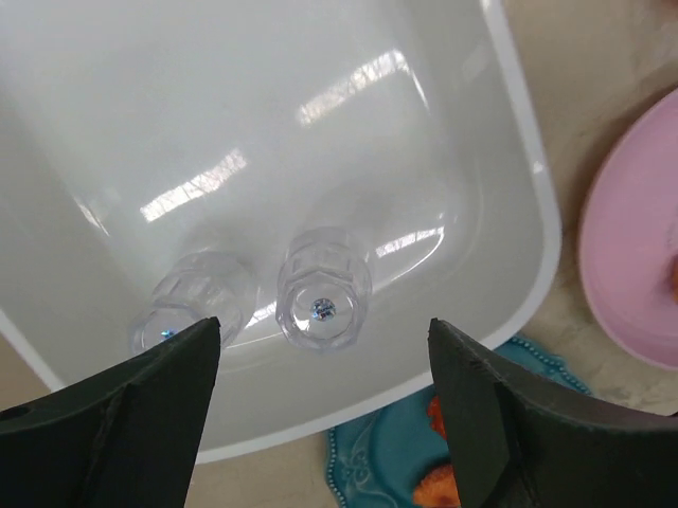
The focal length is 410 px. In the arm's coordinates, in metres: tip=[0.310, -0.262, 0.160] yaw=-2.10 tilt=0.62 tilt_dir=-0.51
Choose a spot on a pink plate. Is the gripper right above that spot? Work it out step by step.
Pink plate: pixel (629, 228)
Where the gripper would land: (329, 276)
Gap right in the picture ≈ 0.197 m
Gap up in the picture ≈ 0.017 m
Picture right, in the arm's axes = (cos(yaw), sin(yaw)) = (cos(-2.10), sin(-2.10)) = (-0.505, -0.863)
Picture up, in the arm's axes = (-sin(yaw), cos(yaw)) = (0.863, -0.505)
Move = gap right × picture right + gap up × picture up = 0.197 × (-0.505, -0.863) + 0.017 × (0.863, -0.505) = (-0.085, -0.179) m
Target = tip + move = (0.310, -0.262) + (-0.085, -0.179) = (0.225, -0.441) m
Length of the move = √((-0.085)² + (-0.179)²) = 0.198 m
Lined up (within 0.02 m)? 0.198 ≥ 0.02, so no
